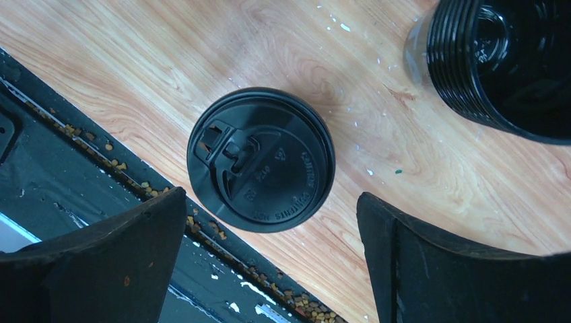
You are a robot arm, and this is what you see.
The lid at x=260, y=158 — how far ahead of the fingertips along the approach axis (inches)?
0.9
